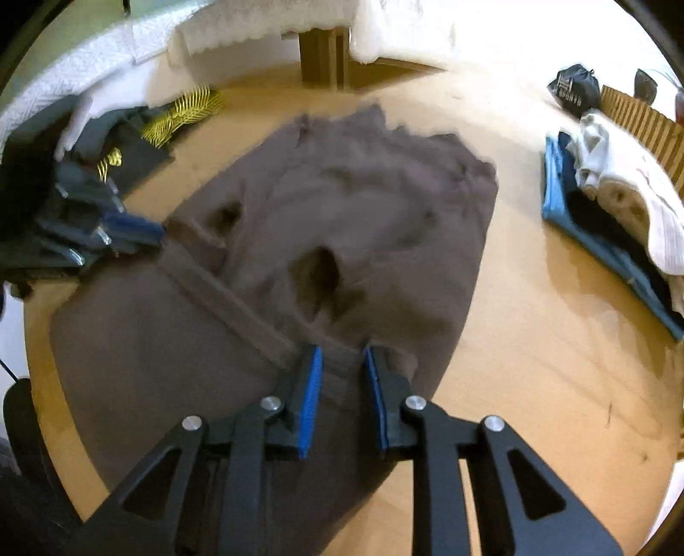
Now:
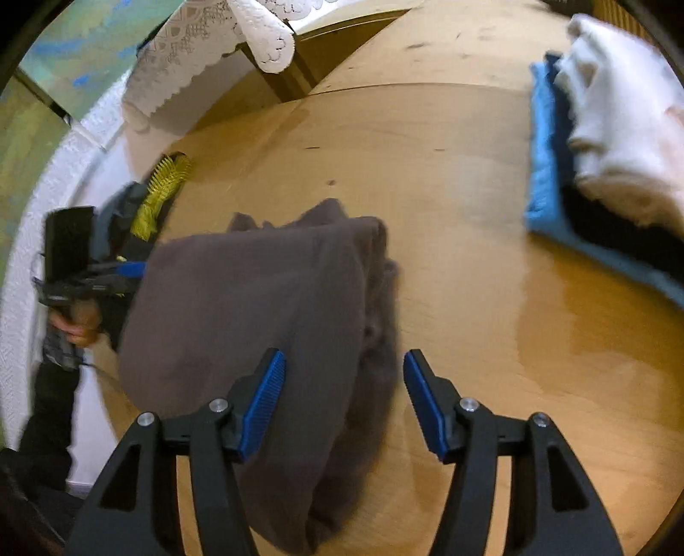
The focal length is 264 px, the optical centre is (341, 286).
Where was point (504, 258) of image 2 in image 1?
[530, 228]
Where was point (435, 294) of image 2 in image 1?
[491, 234]
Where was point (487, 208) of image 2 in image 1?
[516, 199]
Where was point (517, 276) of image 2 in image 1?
[539, 239]
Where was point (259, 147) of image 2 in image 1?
[314, 110]
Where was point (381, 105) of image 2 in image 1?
[433, 120]
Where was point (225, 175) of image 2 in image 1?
[271, 119]
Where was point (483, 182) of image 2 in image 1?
[511, 186]
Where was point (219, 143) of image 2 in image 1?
[259, 99]
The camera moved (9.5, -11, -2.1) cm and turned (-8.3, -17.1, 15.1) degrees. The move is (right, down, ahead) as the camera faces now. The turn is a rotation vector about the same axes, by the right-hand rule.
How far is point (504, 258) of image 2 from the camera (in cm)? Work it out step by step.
Same point in image 1: (530, 228)
Lens distortion: too large to triangulate
Depth by eye ≈ 14.7 cm
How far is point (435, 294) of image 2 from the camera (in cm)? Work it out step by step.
Same point in image 1: (491, 234)
Lens distortion: too large to triangulate
Depth by eye ≈ 16.0 cm
